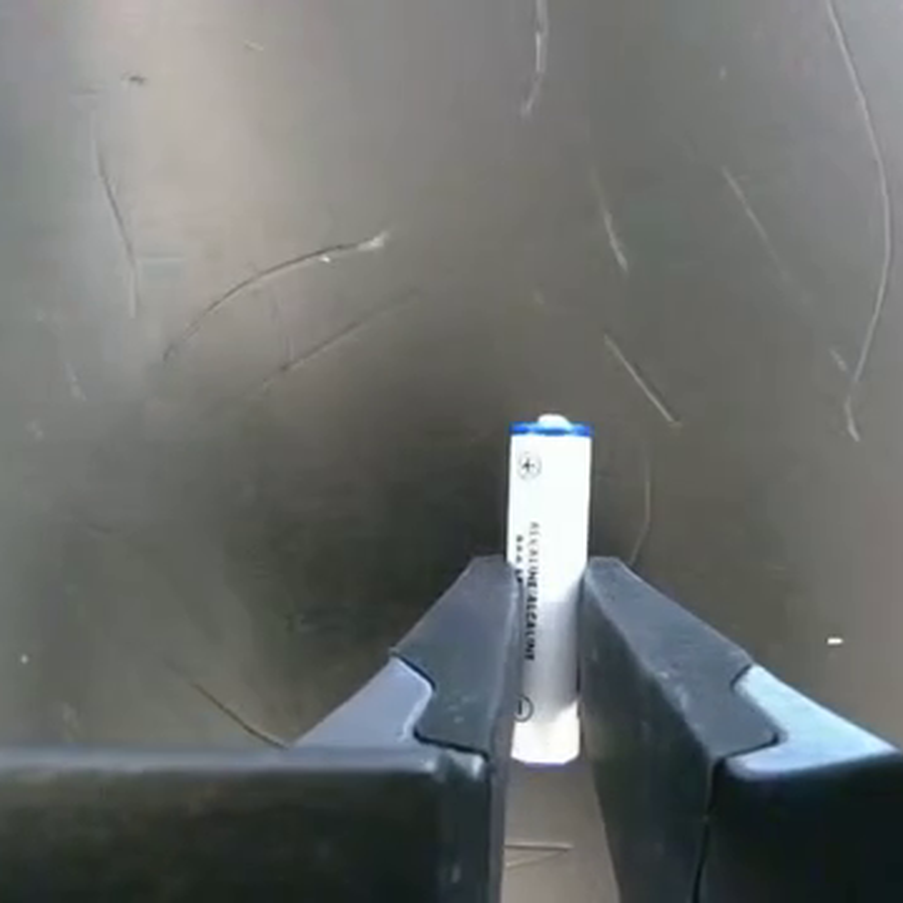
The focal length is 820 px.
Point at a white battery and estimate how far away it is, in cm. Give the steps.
Pixel: (550, 442)
Endpoints: (539, 764), (551, 415)
Span in the image = sqrt((551 - 539)^2 + (764 - 415)^2) = 349 px
True span: about 4.3 cm
Depth = focal length * true span / span in the image = 820 * 4.3 / 349 = 10.1 cm
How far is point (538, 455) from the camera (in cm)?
9.8
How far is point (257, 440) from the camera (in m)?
0.104
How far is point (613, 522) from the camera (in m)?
0.111
